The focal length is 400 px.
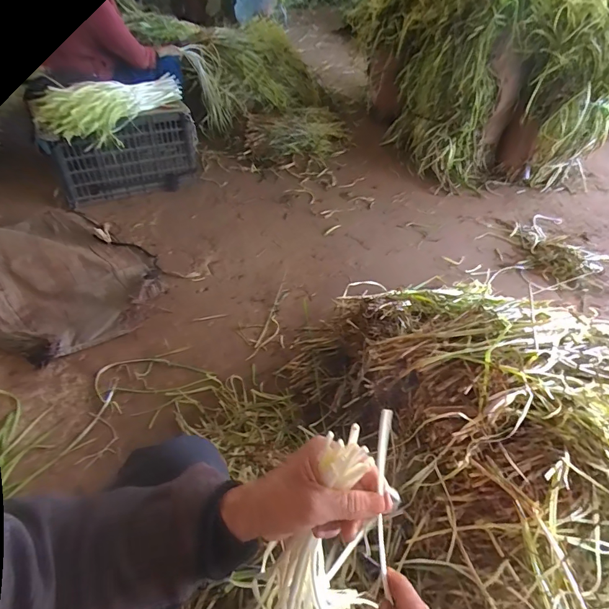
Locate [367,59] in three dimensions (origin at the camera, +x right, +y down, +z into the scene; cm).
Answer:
(34.2, -133.1, 218.4)

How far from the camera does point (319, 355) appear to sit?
3.142 ft

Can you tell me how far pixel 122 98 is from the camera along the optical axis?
1.378 m

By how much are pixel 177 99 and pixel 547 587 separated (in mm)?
1622

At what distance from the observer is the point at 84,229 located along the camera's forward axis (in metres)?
1.381

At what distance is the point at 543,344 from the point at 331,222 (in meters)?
0.977

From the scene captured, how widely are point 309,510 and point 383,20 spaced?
2.280 m

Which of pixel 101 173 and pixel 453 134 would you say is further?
pixel 453 134

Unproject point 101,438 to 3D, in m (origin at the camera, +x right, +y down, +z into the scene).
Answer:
(-0.450, 0.296, 0.889)

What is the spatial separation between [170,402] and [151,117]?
99.0cm

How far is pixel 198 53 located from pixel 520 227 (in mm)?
1501

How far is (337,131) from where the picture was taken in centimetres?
211.5

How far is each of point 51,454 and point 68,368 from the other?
234 millimetres

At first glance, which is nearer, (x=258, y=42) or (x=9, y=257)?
(x=9, y=257)

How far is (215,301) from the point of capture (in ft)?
3.954

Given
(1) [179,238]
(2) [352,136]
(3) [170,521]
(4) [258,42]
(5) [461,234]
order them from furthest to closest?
(2) [352,136] → (4) [258,42] → (5) [461,234] → (1) [179,238] → (3) [170,521]

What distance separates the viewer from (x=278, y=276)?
4.354ft

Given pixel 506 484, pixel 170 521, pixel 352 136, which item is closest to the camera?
pixel 170 521

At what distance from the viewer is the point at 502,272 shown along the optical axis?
1.418 metres

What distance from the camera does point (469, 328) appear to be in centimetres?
73.6

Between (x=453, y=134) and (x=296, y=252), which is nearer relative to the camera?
(x=296, y=252)

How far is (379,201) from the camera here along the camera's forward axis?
1.692 m

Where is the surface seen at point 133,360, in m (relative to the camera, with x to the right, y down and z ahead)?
(-0.443, 0.144, 1.041)
